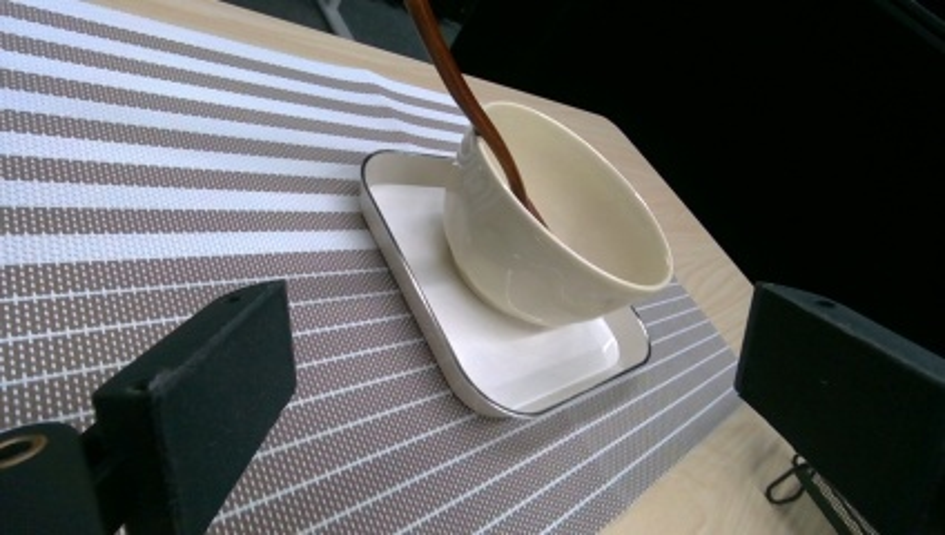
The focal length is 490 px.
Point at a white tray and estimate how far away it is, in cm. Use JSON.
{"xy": [520, 368], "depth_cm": 23.1}
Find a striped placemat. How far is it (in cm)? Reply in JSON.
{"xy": [188, 139], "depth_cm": 20.8}
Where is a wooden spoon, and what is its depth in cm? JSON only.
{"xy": [444, 72], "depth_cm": 18.1}
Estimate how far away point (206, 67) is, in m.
0.24
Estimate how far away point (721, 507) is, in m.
0.26
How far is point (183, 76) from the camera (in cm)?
23.0
